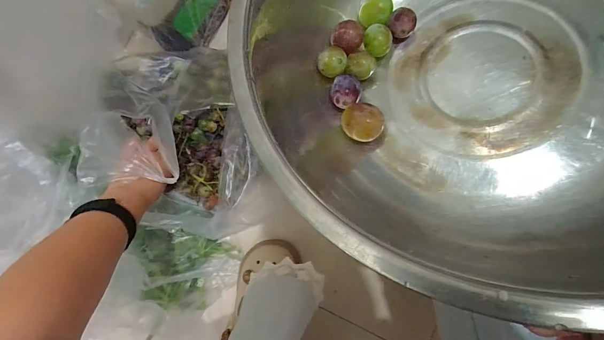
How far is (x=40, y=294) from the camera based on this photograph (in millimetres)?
232

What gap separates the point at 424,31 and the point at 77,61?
2.088 feet

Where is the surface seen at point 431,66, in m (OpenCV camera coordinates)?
(0.104, -0.084, 0.248)

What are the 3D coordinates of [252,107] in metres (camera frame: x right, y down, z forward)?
(-0.028, -0.036, 0.176)

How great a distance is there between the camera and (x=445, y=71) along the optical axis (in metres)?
0.244

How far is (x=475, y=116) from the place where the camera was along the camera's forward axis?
0.755 feet

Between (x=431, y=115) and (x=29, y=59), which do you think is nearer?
(x=431, y=115)

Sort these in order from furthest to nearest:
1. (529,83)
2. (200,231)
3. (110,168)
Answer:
(200,231), (110,168), (529,83)

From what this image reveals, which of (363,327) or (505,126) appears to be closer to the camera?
(505,126)

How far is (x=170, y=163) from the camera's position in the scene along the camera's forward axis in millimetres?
453

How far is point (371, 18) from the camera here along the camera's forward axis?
25.5 centimetres

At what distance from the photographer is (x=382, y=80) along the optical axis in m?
0.259

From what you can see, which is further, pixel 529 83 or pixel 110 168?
pixel 110 168

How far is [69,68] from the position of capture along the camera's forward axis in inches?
22.93

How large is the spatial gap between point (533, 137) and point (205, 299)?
1.851 ft

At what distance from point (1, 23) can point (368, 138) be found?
1.848ft

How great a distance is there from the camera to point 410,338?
572 millimetres

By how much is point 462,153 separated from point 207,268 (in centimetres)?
49.3

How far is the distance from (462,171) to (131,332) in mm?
532

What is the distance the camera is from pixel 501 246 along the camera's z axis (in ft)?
0.600

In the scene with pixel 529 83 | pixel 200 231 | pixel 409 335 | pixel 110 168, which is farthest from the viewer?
pixel 409 335

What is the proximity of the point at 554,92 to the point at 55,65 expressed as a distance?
0.720 metres

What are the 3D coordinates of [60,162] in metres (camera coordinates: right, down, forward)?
(-0.376, -0.011, 0.480)
